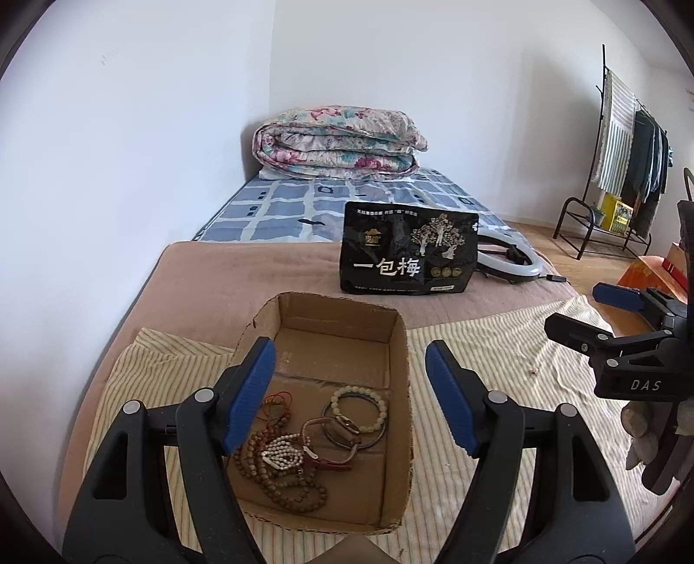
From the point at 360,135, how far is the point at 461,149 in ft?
2.881

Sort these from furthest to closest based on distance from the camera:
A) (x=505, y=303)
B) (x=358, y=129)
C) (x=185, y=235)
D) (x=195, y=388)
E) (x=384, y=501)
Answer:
(x=358, y=129) → (x=185, y=235) → (x=505, y=303) → (x=195, y=388) → (x=384, y=501)

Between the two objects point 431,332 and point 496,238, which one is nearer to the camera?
point 431,332

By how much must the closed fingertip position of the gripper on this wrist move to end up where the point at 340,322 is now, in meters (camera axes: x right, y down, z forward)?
(-0.010, 0.029, 0.219)

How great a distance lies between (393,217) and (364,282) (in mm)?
115

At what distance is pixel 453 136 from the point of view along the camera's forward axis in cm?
144.1

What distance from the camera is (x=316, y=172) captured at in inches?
41.89

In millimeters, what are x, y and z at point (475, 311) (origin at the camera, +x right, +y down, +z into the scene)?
(220, 66, 426)

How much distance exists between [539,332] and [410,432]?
337 mm

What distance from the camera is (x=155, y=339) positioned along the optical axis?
1.011 feet

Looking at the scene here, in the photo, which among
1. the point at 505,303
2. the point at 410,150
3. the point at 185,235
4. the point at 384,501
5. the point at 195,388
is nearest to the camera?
the point at 384,501

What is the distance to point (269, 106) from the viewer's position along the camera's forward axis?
128.1 centimetres

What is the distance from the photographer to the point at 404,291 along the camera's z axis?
1.488 feet

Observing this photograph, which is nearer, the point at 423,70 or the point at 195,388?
the point at 195,388

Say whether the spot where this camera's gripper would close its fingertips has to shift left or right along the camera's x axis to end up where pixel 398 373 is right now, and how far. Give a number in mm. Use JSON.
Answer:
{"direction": "right", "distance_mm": 55}

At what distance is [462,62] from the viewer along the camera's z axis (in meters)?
1.147

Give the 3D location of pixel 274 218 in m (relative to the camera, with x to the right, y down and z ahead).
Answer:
(-0.207, -0.155, 0.720)

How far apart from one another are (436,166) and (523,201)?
2.686 ft

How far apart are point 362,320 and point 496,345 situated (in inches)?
8.48

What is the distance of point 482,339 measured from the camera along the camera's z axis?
14.38 inches

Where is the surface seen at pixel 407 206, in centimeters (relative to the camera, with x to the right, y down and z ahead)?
(9.4, -10.5, 40.5)

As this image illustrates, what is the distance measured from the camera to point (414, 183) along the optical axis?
1.178 m

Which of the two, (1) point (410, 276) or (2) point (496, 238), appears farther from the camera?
(2) point (496, 238)

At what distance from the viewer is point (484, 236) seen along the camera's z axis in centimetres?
67.3

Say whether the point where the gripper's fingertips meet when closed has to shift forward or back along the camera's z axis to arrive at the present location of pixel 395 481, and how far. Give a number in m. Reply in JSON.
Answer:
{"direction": "forward", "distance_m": 0.047}

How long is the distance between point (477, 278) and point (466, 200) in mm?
667

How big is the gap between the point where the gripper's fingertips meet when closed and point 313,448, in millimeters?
174
